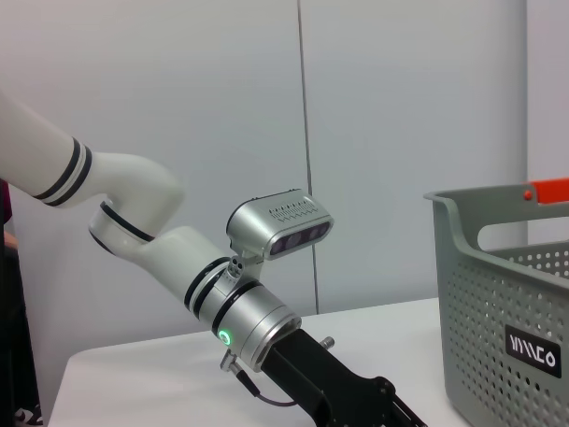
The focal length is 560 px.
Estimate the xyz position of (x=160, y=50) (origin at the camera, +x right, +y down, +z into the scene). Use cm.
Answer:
(-16.5, -21.6, 75.8)

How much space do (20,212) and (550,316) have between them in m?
0.642

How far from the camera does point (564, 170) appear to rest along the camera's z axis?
0.790 metres

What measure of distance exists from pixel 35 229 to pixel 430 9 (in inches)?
24.73

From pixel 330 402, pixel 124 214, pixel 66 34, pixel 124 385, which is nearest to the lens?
pixel 330 402

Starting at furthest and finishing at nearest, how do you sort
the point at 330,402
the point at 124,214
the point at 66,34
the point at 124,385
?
the point at 66,34 > the point at 124,385 > the point at 124,214 > the point at 330,402

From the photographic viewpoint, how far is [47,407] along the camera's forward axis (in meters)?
0.767

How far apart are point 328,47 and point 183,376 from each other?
1.587 feet

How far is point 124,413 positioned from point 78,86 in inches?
16.54

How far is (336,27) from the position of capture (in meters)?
0.804

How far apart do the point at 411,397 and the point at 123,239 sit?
1.018 ft

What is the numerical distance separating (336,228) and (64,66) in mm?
434

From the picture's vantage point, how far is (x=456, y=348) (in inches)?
19.02

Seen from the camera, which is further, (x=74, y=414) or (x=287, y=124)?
(x=287, y=124)

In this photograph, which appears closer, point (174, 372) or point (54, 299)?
point (174, 372)

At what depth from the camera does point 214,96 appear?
78.2cm

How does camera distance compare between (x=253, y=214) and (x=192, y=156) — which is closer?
(x=253, y=214)

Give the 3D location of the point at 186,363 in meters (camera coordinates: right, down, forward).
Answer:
(-0.115, 0.177, 0.666)

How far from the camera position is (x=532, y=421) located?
0.380 m

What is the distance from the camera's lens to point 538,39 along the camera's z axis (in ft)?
2.676

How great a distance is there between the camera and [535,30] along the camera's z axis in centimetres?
81.7

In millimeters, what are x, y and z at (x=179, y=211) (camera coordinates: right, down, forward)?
(-146, -3, 793)

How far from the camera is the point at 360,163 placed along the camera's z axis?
844 mm
